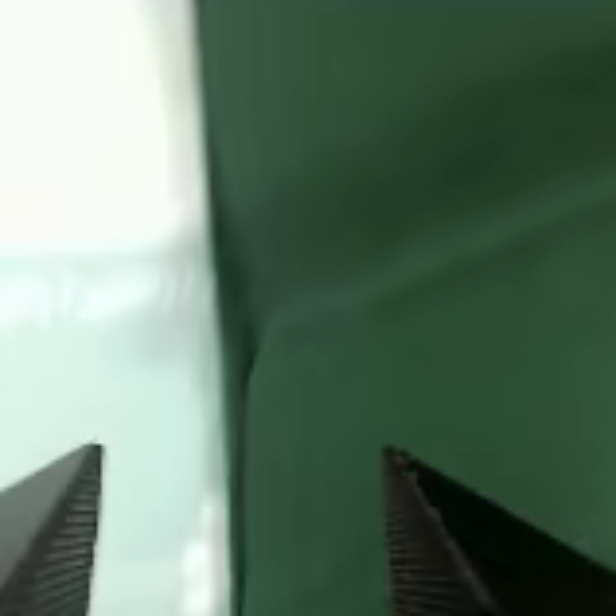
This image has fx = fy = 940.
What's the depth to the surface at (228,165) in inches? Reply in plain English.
I'd estimate 10.0 inches.
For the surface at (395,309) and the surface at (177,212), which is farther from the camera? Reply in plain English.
The surface at (395,309) is deeper.
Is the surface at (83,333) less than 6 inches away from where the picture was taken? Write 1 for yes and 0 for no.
0
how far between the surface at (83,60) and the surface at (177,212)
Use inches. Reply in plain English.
The distance is about 1.9 inches.
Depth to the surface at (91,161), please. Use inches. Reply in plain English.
It's roughly 9.4 inches from the lens.
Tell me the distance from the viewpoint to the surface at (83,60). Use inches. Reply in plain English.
Depth: 8.9 inches.
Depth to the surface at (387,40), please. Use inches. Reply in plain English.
Around 9.9 inches.
